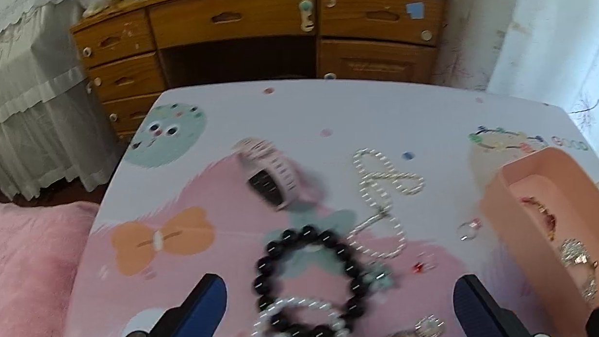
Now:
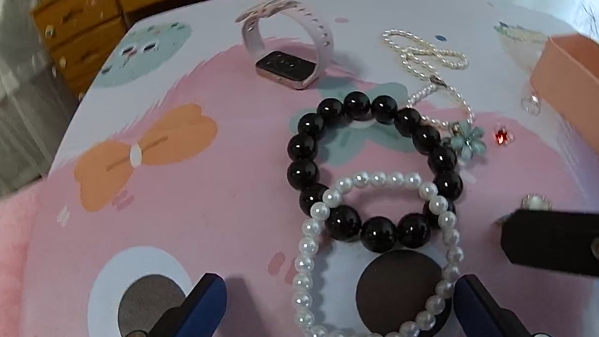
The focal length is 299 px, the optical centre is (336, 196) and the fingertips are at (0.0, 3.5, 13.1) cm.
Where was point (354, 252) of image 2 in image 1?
out of view
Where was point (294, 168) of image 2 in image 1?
[257, 281]
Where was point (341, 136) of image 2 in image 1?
[295, 256]
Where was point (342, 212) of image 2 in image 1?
[278, 317]
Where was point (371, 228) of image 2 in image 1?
[294, 330]
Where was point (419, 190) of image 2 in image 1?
[327, 313]
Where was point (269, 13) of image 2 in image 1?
[254, 160]
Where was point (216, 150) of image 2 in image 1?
[212, 252]
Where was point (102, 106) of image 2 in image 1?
[133, 184]
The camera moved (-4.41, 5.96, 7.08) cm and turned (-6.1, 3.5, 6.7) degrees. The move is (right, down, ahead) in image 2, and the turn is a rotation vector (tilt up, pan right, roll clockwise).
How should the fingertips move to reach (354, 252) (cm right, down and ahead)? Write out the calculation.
Match in image 1: out of view, so can't triangulate
Depth ≈ 12.6 cm
Right of the camera = (x - centre x) × depth / focal length = (354 - 336) × 12.6 / 299 = 0.8 cm
Down from the camera = (y - centre y) × depth / focal length = (252 - 196) × 12.6 / 299 = 2.4 cm
Offset = (right, down, depth) - fingertips = (0.8, 2.4, 12.6) - (0.0, 3.5, 13.1) = (0.8, -1.1, -0.5) cm
Between the fingers? maybe
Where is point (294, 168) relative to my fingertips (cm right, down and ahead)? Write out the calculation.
Match in image 1: (257, 281)
Lens distortion: too large to triangulate
Depth ≈ 13.4 cm
Right of the camera = (x - centre x) × depth / focal length = (294 - 336) × 13.4 / 299 = -1.9 cm
Down from the camera = (y - centre y) × depth / focal length = (168 - 196) × 13.4 / 299 = -1.3 cm
Offset = (right, down, depth) - fingertips = (-1.9, -1.3, 13.4) - (0.0, 3.5, 13.1) = (-1.9, -4.8, 0.3) cm
Between the fingers? no
